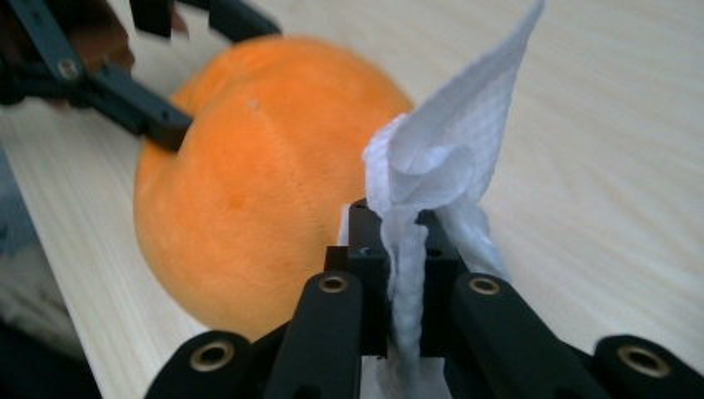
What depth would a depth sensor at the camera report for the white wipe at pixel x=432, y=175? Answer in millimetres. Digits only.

94

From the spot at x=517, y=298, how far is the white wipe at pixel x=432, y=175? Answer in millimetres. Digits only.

39

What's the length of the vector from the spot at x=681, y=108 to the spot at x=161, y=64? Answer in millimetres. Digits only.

360

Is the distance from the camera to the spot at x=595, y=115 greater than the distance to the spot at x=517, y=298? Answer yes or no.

Yes

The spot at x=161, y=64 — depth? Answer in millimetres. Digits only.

290

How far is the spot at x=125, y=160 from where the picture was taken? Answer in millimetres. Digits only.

240

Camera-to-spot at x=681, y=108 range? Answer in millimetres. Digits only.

209

